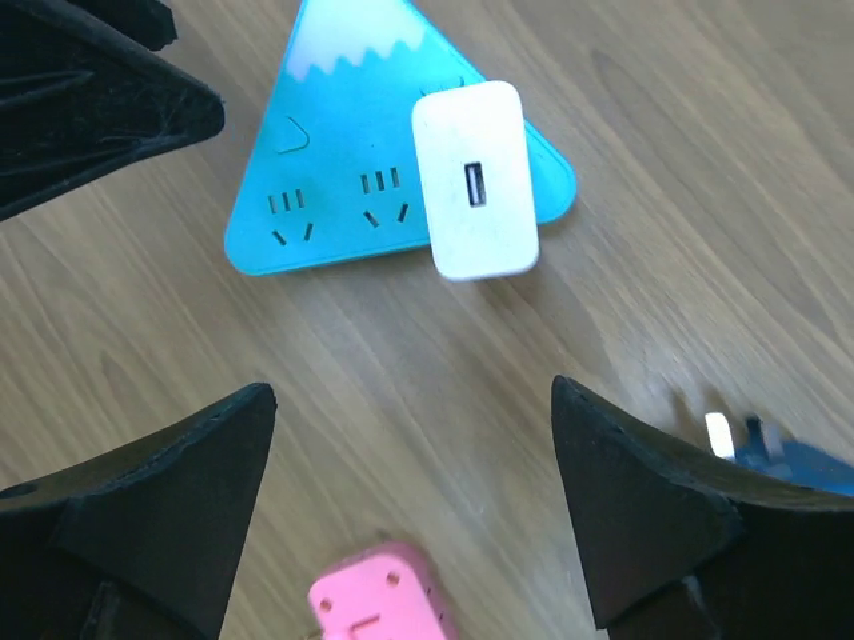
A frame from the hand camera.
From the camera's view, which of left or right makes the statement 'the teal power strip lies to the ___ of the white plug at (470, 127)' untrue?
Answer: Right.
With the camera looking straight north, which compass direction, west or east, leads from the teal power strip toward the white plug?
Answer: East.
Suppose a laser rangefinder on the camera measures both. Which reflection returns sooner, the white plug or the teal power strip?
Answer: The white plug.
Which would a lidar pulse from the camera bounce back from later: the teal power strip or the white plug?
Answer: The teal power strip.
